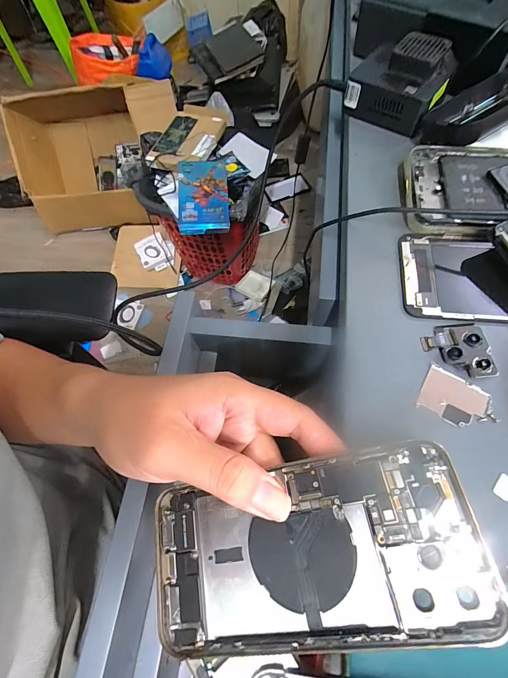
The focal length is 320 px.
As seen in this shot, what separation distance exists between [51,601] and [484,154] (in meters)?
0.47

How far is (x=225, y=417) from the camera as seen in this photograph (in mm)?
177

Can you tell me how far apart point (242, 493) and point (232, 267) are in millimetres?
907

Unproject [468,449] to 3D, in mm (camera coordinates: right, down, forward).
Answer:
(126, 65, 186)

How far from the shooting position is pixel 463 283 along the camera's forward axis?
26.3cm

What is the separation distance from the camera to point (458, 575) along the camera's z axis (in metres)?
0.14

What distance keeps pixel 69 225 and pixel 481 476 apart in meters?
1.43

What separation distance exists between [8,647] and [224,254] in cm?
85.6

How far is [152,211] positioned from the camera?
805 mm

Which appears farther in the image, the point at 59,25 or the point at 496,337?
the point at 59,25

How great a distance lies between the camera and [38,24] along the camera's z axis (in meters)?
1.89

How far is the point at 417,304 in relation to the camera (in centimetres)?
22.4

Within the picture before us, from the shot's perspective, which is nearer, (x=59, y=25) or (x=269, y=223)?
(x=269, y=223)

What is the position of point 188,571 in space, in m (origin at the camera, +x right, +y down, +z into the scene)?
(-0.035, 0.125, 0.170)

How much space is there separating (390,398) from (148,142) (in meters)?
0.94

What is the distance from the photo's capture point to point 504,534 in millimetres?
167

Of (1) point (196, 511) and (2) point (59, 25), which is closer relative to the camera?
(1) point (196, 511)

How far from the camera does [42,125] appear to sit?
3.940 feet

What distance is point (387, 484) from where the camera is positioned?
153 mm

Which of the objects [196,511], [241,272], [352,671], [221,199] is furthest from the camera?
[241,272]

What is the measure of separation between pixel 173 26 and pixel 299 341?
2.00m

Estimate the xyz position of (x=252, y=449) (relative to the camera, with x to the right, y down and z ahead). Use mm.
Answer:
(-1, 64, 183)

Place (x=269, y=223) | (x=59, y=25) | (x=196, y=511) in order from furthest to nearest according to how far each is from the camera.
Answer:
(x=59, y=25), (x=269, y=223), (x=196, y=511)
